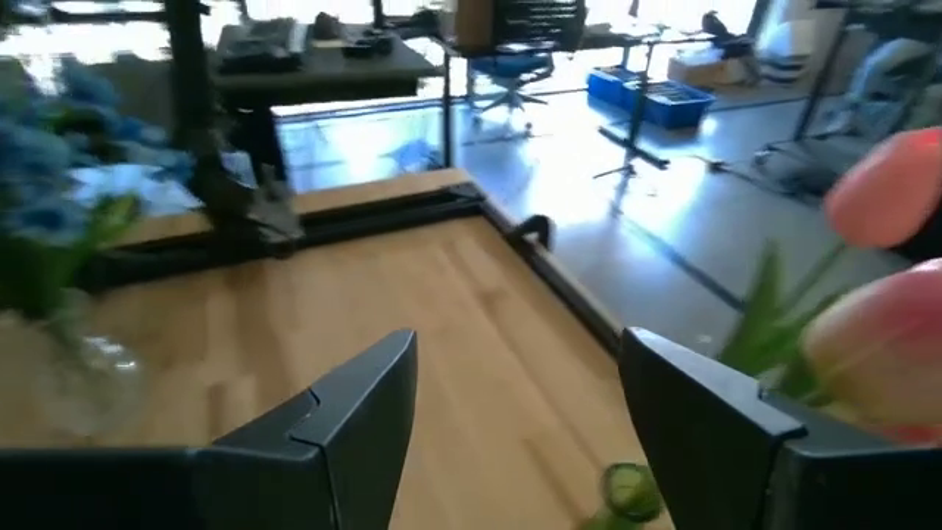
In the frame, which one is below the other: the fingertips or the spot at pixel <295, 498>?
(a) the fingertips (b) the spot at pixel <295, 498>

(b) the spot at pixel <295, 498>

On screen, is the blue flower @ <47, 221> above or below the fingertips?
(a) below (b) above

(b) above

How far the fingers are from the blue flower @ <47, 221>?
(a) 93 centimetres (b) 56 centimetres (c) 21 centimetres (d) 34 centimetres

(d) 34 centimetres

